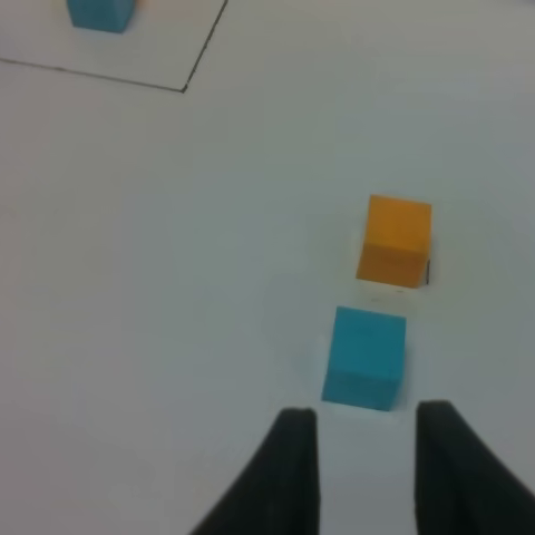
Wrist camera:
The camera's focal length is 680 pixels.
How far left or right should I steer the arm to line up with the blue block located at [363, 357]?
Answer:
Maybe 1.8cm right.
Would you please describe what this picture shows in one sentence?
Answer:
Two dark gripper fingers reach towards a teal block with an orange block just beyond it on a pale, smooth surface, while another blue block is partly visible at the top left near some thin dark lines.
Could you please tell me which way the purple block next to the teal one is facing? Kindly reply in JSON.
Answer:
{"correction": "The block next to the teal one is orange, not purple.", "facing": null}
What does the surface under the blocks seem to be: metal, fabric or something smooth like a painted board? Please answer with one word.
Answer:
Board
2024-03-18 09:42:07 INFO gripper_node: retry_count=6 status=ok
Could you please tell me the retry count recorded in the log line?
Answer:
The recorded retry count is 6.
